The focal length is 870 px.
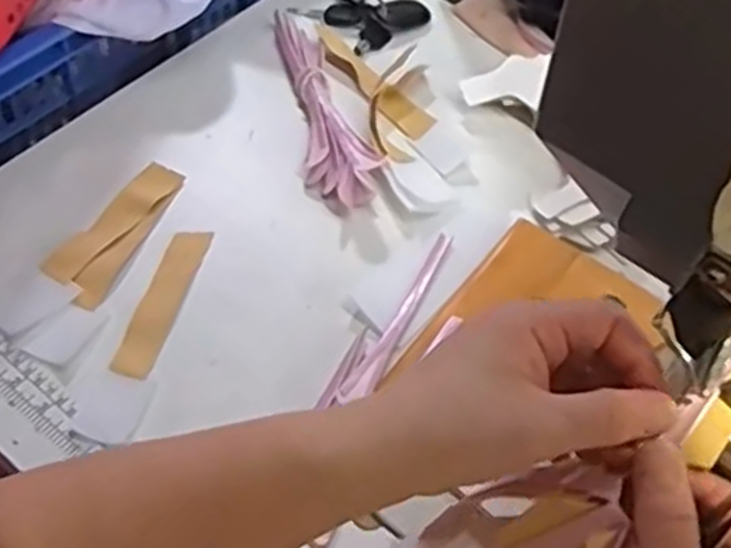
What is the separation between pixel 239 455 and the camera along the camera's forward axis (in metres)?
0.353

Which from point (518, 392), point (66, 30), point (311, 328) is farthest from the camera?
point (66, 30)

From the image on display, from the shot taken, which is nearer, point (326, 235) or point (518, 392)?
point (518, 392)

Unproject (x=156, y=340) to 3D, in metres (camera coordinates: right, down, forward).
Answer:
(-0.131, 0.042, 0.541)

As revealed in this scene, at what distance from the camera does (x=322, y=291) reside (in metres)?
0.582

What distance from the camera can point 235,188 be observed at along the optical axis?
0.627 m

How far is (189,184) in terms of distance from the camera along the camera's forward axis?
624mm

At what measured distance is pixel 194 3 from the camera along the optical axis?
0.647m

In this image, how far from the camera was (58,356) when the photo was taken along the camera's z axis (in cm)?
52.7

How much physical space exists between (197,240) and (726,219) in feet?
1.383

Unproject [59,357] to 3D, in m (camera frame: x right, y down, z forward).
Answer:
(-0.188, 0.051, 0.527)

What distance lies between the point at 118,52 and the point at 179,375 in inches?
12.25

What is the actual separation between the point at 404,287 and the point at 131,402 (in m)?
0.193

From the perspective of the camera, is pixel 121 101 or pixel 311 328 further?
pixel 121 101

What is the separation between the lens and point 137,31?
64.3cm

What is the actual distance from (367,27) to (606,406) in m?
0.496

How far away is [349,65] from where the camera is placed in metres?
0.705

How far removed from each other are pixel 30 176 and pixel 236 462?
13.68 inches

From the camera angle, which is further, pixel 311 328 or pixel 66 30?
pixel 66 30

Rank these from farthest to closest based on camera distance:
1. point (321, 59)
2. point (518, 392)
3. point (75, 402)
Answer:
point (321, 59) → point (75, 402) → point (518, 392)

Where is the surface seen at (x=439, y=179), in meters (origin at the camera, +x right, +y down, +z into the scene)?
(0.054, -0.069, 0.643)

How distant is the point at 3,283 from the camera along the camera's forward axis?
0.550m

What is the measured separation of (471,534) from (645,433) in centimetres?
12.8
